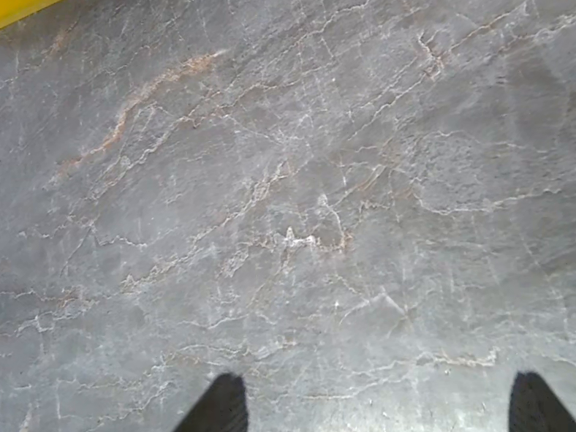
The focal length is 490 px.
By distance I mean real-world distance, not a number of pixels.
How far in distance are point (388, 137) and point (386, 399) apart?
0.350 feet

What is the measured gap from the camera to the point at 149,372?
1.043 feet

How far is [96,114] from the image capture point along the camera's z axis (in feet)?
1.207

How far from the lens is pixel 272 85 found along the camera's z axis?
268mm

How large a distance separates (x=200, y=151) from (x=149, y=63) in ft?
0.258

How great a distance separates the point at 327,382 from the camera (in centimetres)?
24.2

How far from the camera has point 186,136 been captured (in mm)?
309

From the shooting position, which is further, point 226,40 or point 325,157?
point 226,40

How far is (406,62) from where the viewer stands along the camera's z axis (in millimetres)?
218

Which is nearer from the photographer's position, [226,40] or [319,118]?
[319,118]

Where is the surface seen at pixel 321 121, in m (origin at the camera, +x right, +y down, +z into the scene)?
(0.018, -0.046, 0.247)

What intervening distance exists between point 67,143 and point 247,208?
0.183 meters

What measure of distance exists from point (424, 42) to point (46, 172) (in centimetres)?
30.7

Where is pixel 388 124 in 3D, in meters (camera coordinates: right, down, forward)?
(0.048, -0.040, 0.223)

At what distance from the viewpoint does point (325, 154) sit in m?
0.245

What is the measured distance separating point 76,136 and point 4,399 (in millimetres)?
179

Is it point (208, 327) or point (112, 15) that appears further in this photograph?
point (112, 15)

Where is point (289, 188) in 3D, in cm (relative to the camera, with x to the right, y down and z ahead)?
(0.3, -1.5, 25.9)

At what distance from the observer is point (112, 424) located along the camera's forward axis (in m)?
0.336

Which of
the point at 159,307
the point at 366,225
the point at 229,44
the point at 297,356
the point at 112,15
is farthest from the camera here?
the point at 112,15

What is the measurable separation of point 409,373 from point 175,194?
0.170 metres

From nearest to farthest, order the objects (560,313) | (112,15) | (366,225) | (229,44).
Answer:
(560,313) → (366,225) → (229,44) → (112,15)

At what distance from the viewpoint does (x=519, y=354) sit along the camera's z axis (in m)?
0.187
